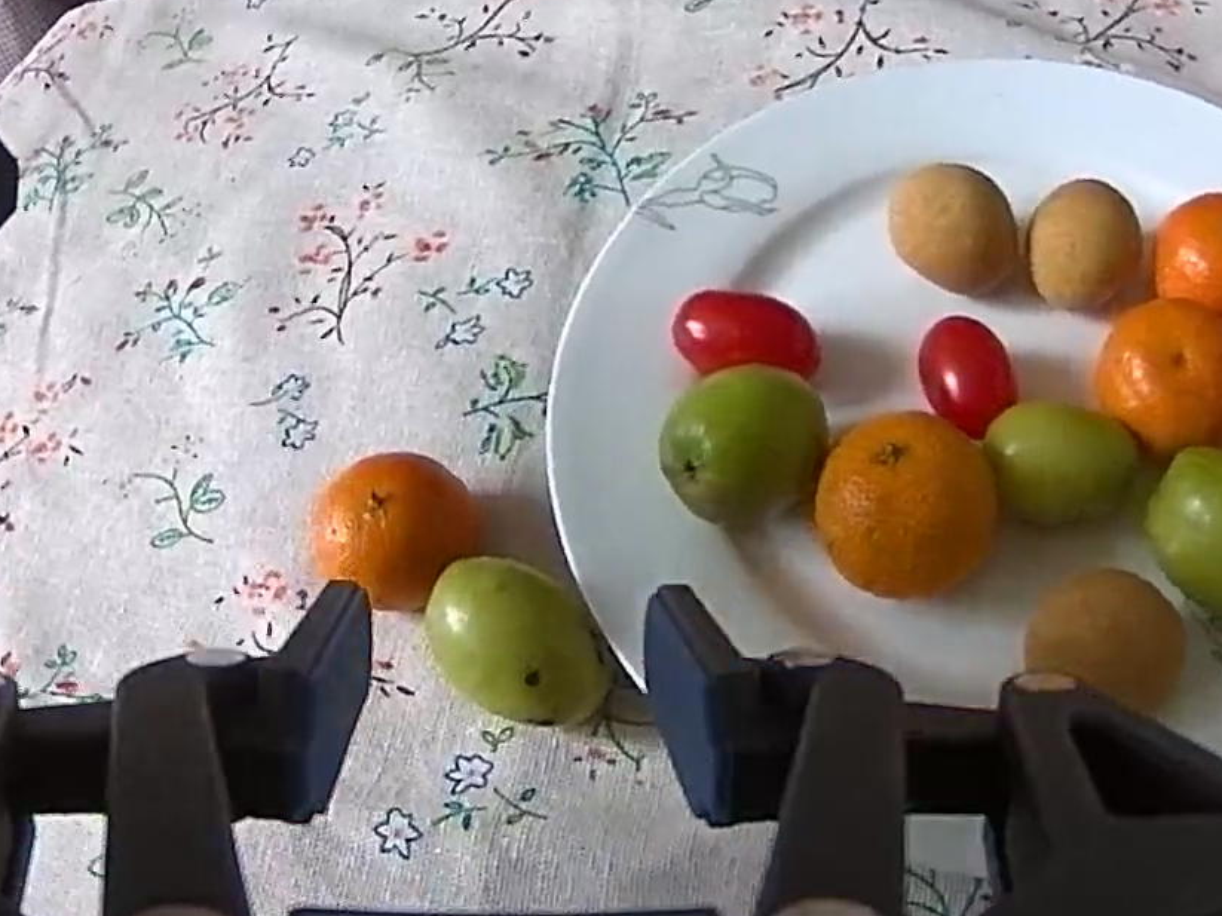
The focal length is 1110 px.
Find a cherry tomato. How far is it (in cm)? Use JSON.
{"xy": [725, 325], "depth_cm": 22.5}
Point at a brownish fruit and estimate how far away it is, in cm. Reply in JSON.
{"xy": [948, 218], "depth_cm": 22.2}
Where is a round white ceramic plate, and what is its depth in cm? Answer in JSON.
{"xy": [783, 205], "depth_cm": 25.8}
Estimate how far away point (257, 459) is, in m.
0.264
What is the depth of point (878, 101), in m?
0.269
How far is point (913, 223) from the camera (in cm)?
22.8
